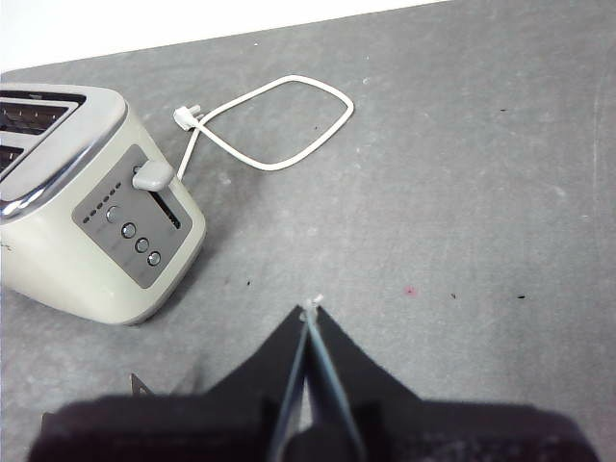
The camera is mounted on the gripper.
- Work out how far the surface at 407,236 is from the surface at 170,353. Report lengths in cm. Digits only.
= 25.2
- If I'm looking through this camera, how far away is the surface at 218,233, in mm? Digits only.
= 490
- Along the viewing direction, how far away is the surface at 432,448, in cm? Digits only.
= 5.4
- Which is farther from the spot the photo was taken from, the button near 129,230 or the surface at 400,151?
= surface at 400,151
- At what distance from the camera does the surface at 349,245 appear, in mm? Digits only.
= 436
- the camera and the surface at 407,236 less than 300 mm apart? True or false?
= False.
